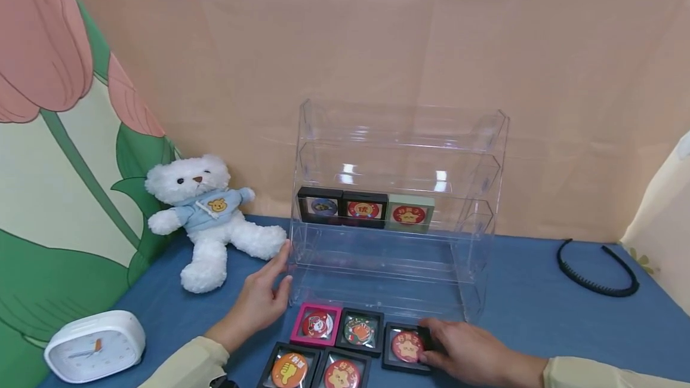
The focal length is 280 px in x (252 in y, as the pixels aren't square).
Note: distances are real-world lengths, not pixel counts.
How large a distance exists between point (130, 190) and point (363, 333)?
52.4 centimetres

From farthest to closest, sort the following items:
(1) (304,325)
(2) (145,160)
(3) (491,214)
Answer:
(2) (145,160) > (1) (304,325) > (3) (491,214)

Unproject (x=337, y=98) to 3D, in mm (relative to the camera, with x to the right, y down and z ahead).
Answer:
(-12, -181, 489)

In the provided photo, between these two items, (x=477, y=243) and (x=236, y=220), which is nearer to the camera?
(x=477, y=243)

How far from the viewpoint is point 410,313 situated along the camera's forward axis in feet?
1.563

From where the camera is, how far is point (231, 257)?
587mm

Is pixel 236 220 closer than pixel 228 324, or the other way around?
pixel 228 324

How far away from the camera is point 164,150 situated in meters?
0.618

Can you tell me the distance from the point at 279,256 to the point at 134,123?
403 millimetres

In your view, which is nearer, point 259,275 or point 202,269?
point 259,275

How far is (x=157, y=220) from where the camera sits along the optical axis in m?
0.536

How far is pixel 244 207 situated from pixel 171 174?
20.9cm

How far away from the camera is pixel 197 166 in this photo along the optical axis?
59.0cm

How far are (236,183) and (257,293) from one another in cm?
37.7

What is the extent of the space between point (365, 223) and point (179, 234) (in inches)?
17.90

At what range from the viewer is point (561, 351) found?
0.419 m

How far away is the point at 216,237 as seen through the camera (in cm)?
58.2

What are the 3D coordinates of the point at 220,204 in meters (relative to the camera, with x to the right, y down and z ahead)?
(-0.257, 0.025, 0.596)

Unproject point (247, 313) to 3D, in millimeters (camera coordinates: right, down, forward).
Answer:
(-131, 178, 383)

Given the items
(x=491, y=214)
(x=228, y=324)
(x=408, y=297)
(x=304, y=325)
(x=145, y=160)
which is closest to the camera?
(x=228, y=324)

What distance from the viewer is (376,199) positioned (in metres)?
0.439

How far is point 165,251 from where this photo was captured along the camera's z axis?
61.9 centimetres

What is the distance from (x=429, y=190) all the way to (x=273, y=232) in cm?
33.3
